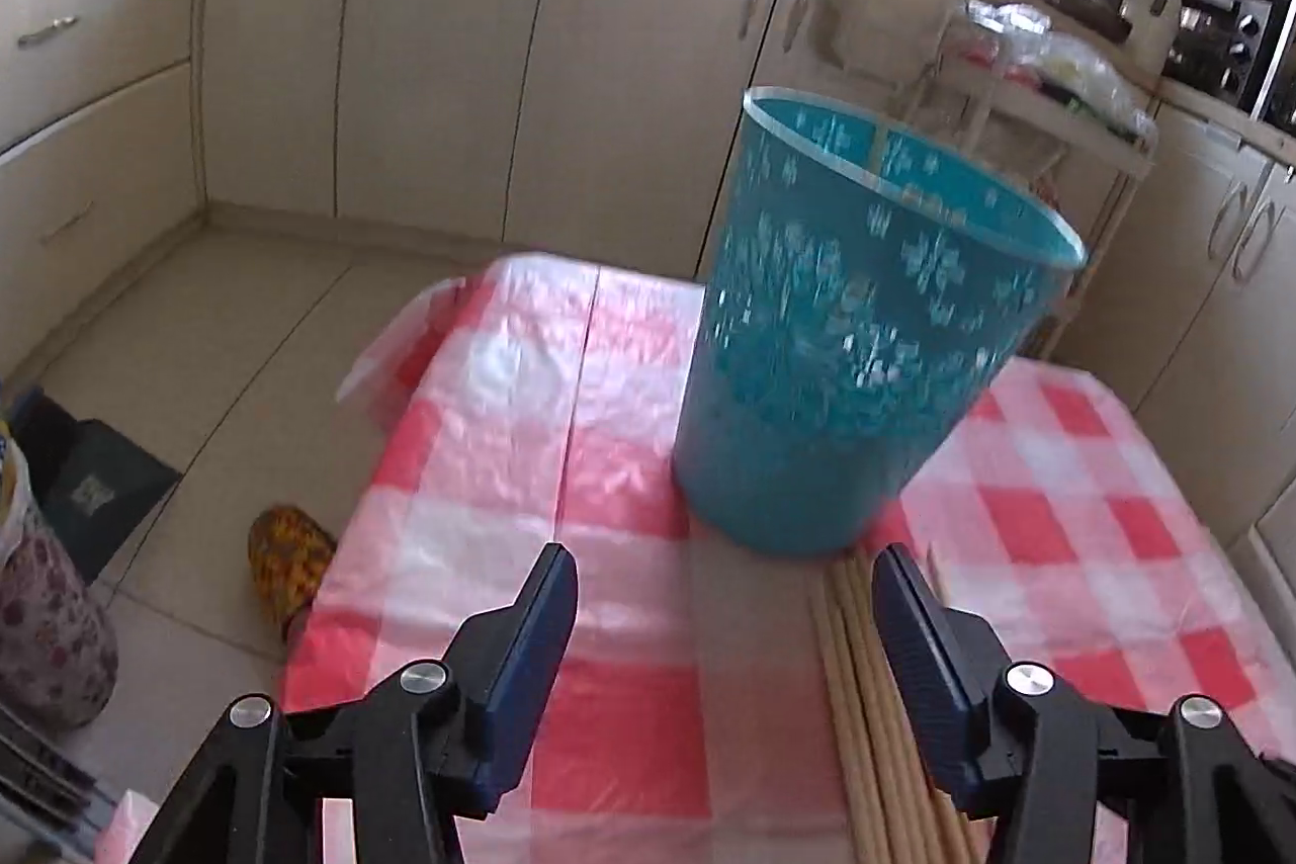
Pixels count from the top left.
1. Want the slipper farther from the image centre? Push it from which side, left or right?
right
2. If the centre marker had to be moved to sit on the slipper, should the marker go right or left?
left
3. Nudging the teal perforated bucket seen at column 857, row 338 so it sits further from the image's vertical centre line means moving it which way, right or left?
right
